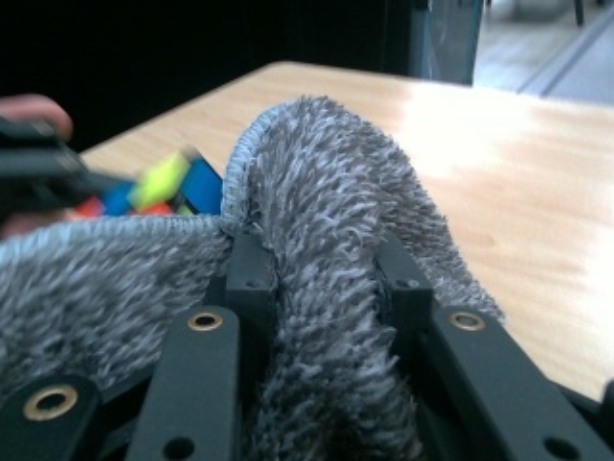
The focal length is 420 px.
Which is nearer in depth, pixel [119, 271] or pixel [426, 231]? pixel [119, 271]
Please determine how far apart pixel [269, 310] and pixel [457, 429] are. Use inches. 1.4 inches
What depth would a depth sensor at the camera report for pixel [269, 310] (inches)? 3.0 inches
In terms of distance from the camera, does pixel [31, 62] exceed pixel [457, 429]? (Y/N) Y
